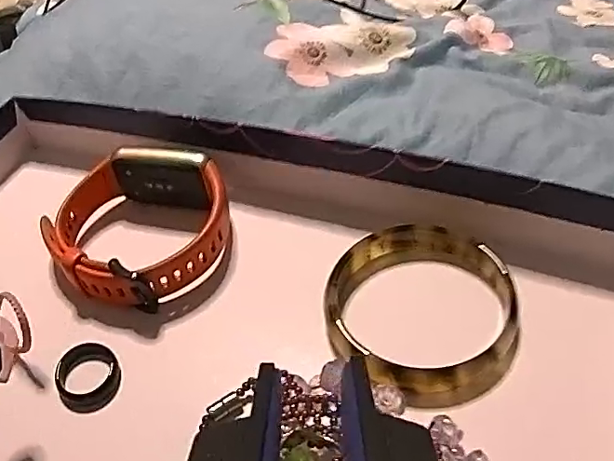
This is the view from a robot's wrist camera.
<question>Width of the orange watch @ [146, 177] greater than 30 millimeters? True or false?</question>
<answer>True</answer>
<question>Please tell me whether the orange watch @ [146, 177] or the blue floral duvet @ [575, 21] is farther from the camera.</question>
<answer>The blue floral duvet</answer>
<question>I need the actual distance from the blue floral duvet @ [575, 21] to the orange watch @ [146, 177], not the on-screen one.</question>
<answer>573 millimeters</answer>
